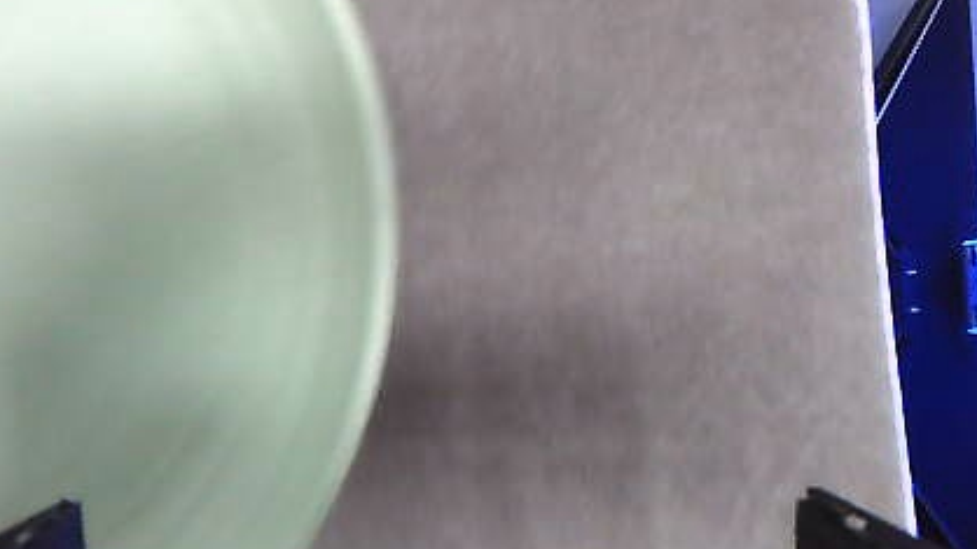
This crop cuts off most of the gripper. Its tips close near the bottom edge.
Q: left or right for the pale green plate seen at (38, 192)
(A) right (B) left
A: (B) left
Q: Say the depth of the pale green plate.
(A) 111 millimeters (B) 211 millimeters
A: (B) 211 millimeters
